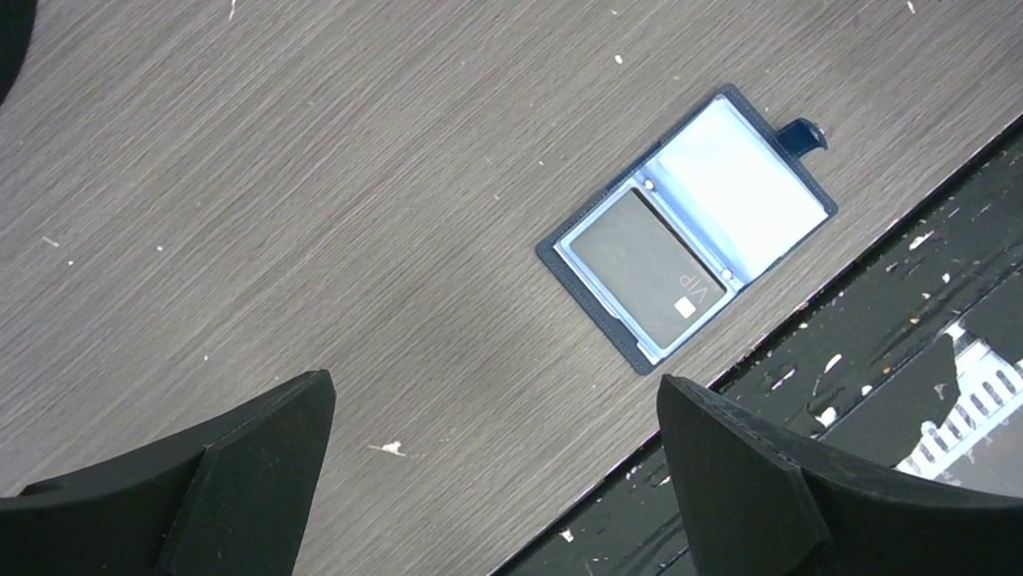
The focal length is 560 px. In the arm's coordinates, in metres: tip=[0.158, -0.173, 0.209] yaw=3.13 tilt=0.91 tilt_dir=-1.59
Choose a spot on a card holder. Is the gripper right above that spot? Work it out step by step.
Card holder: pixel (688, 228)
Going straight down, the gripper lands at: (494, 355)
Gap right in the picture ≈ 0.115 m
Gap up in the picture ≈ 0.076 m
Picture right, in the arm's axes = (cos(yaw), sin(yaw)) = (cos(3.13), sin(3.13)) = (-1.000, 0.012)
Picture up, in the arm's axes = (-sin(yaw), cos(yaw)) = (-0.012, -1.000)
Move = gap right · picture right + gap up · picture up = 0.115 · (-1.000, 0.012) + 0.076 · (-0.012, -1.000) = (-0.116, -0.075) m
Goal = tip + move = (0.158, -0.173) + (-0.116, -0.075) = (0.042, -0.248) m
Distance to move = √((-0.116)² + (-0.075)²) = 0.138 m
Lined up (within 0.02 m)? 0.138 ≥ 0.02, so no
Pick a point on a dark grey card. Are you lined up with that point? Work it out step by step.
Dark grey card: pixel (638, 267)
Going straight down, the gripper lands at: (494, 355)
Gap right in the picture ≈ 0.085 m
Gap up in the picture ≈ 0.053 m
Picture right, in the arm's axes = (cos(yaw), sin(yaw)) = (cos(3.13), sin(3.13)) = (-1.000, 0.012)
Picture up, in the arm's axes = (-sin(yaw), cos(yaw)) = (-0.012, -1.000)
Move = gap right · picture right + gap up · picture up = 0.085 · (-1.000, 0.012) + 0.053 · (-0.012, -1.000) = (-0.086, -0.052) m
Goal = tip + move = (0.158, -0.173) + (-0.086, -0.052) = (0.072, -0.225) m
Distance to move = √((-0.086)² + (-0.052)²) = 0.100 m
Lined up (within 0.02 m)? 0.100 ≥ 0.02, so no
